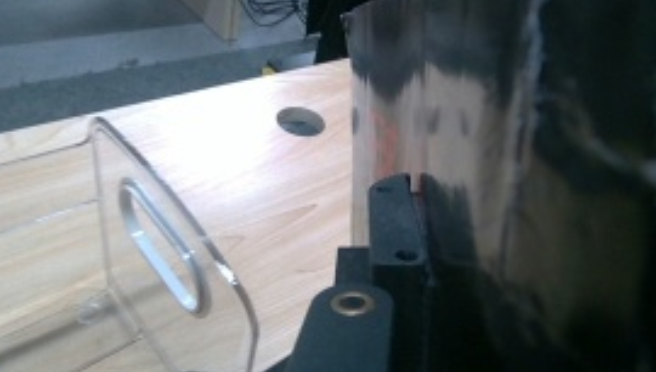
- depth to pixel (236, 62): 175.1cm
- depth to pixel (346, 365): 6.2cm
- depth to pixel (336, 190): 47.5cm
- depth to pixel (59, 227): 38.9cm
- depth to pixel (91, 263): 37.2cm
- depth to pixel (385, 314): 7.1cm
